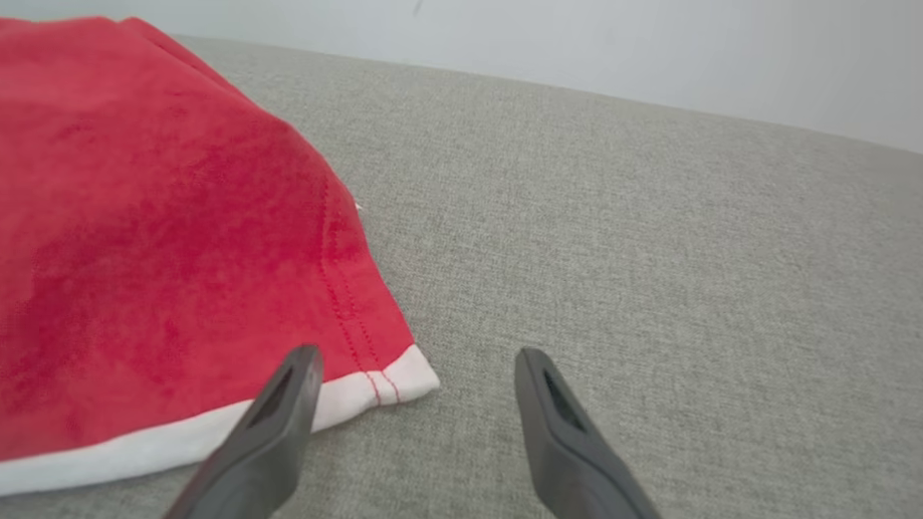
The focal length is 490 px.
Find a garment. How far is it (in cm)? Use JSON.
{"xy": [34, 262], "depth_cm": 10.5}
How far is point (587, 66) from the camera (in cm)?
47.0
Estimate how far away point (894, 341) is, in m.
0.170
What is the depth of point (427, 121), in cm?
24.7
